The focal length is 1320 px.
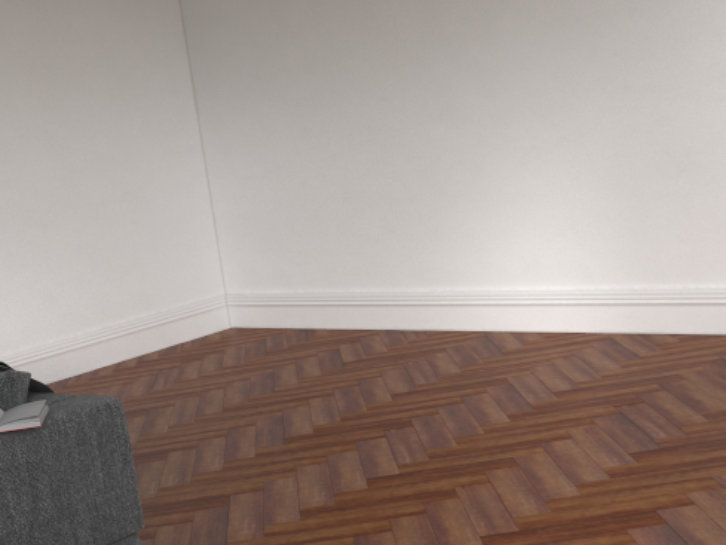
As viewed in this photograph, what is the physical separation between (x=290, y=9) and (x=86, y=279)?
217cm

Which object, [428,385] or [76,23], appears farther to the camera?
[76,23]

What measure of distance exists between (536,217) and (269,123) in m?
2.10

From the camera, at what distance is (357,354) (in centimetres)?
768

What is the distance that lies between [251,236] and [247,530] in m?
4.48

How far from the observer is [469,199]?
7.76m

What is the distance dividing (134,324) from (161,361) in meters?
0.45

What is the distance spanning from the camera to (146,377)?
784cm

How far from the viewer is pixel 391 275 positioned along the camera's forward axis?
325 inches

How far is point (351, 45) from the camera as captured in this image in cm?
811

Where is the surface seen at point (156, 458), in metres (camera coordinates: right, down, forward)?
(-0.93, 0.84, 5.90)

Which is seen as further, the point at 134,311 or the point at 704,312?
the point at 134,311

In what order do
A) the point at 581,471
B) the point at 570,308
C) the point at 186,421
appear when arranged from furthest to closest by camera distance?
1. the point at 570,308
2. the point at 186,421
3. the point at 581,471

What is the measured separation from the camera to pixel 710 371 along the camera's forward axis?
20.1 ft

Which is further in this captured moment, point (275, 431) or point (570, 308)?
point (570, 308)

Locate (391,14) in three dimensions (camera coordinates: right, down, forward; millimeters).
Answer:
(164, -1536, 7866)

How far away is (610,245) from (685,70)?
1024 millimetres

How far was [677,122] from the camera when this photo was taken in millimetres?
6828

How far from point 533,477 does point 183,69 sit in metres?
5.03

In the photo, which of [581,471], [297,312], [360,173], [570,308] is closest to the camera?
[581,471]

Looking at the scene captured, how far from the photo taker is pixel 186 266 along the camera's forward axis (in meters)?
9.02

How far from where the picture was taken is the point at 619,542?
412cm

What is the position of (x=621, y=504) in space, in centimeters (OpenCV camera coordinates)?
(86, 77, 447)
